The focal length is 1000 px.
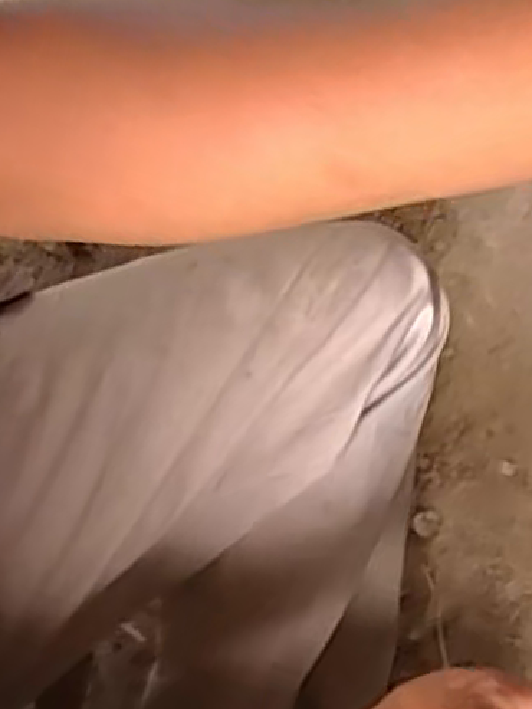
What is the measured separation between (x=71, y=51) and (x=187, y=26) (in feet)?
0.14

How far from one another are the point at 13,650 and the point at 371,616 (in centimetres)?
29.6

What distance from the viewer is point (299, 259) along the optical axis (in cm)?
61.0

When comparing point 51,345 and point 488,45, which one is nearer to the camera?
point 488,45

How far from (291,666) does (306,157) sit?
442mm

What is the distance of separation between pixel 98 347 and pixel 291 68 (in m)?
0.30

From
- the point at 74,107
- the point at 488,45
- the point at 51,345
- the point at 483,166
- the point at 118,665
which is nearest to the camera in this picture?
the point at 488,45

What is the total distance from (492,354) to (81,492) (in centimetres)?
45.8

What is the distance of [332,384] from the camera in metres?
0.60

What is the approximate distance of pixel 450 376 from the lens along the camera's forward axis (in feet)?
2.84

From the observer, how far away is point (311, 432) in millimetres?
600

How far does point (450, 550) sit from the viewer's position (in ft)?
2.63

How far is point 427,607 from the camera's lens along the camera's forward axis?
782 millimetres

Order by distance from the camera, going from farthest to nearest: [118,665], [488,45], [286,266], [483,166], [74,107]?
[118,665] > [286,266] > [74,107] > [483,166] > [488,45]

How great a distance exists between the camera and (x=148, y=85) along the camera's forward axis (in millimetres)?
299

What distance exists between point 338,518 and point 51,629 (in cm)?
19.0

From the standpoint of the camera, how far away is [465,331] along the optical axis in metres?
0.89

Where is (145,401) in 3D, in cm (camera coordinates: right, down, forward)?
(-6.5, 2.5, 55.1)

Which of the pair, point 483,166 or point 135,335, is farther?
point 135,335

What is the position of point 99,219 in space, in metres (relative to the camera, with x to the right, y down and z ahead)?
(-0.054, -0.044, 0.326)

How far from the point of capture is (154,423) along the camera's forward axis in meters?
0.55

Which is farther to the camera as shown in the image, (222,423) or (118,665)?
(118,665)

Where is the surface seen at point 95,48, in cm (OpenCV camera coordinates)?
(-5.3, -9.5, 30.7)
